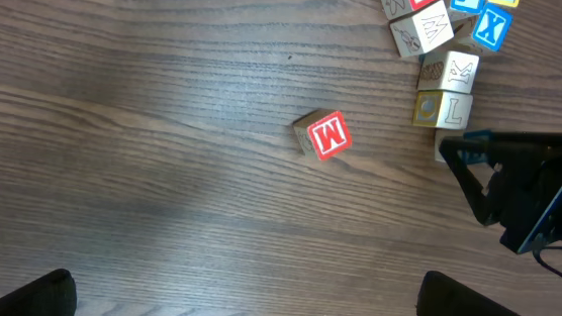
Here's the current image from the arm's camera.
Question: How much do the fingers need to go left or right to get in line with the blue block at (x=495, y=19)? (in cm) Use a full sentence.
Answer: Measured left/right from the fingertips, the blue block at (x=495, y=19) sits 20.3 cm right.

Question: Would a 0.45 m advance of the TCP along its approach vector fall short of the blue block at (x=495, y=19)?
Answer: No

